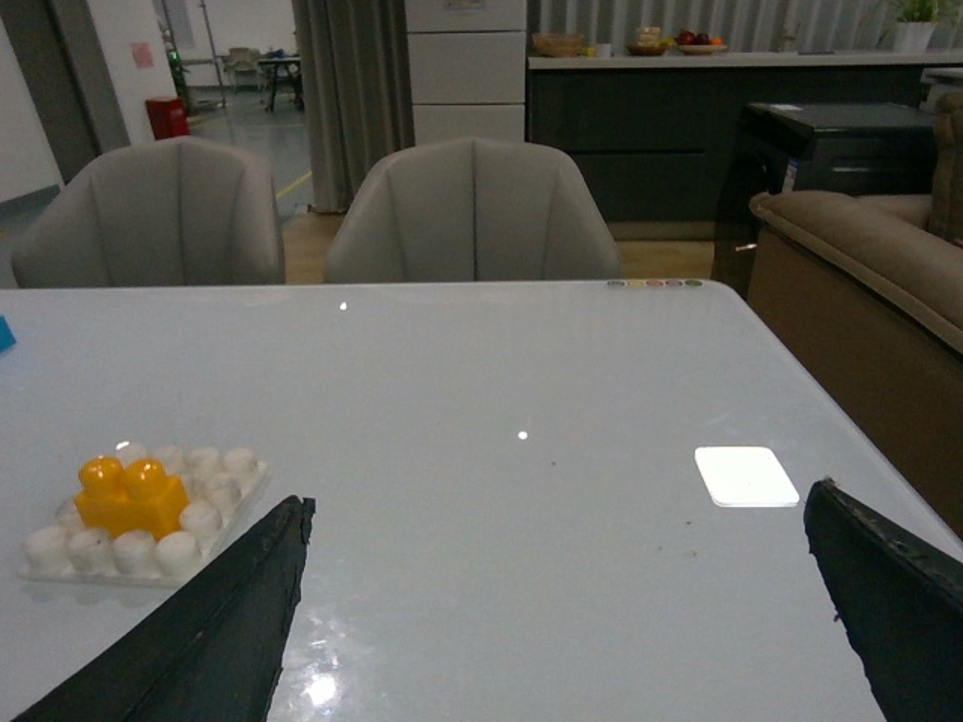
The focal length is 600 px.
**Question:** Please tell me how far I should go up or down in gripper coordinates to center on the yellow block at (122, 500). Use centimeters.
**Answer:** Down: 21.6 centimeters

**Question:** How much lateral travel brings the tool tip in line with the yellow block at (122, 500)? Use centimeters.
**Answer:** Left: 25.8 centimeters

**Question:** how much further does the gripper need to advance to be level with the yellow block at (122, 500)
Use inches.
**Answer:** About 9.2 inches

